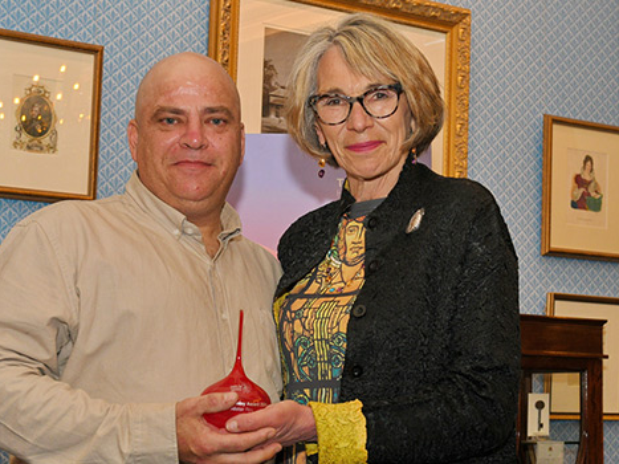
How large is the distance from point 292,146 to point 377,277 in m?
1.06

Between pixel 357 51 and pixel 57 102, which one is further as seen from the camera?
pixel 57 102

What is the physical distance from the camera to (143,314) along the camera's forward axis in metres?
2.10

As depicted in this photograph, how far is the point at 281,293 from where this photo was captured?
2341 millimetres

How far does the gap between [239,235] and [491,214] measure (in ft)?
2.43

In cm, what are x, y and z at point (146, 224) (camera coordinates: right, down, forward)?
(-39, -2, 228)

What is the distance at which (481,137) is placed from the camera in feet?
13.3

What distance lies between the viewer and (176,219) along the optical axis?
2.30 m

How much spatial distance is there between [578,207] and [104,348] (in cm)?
269

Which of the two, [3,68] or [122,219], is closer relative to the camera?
[122,219]

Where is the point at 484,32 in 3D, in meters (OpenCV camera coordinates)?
(0.75, -0.85, 4.10)

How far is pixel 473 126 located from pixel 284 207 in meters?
1.29

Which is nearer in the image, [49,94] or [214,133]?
[214,133]

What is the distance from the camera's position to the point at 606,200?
166 inches

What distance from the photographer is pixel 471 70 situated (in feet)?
13.3

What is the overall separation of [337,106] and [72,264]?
0.74 meters

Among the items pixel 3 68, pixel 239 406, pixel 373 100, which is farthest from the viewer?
pixel 3 68

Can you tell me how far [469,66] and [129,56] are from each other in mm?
1463

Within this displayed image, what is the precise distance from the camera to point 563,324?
3547 millimetres

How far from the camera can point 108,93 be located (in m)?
3.36

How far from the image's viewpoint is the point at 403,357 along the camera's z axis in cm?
201

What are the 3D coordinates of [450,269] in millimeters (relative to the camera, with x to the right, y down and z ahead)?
(297, 80, 2022)

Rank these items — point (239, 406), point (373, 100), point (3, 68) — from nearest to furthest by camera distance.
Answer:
point (239, 406)
point (373, 100)
point (3, 68)
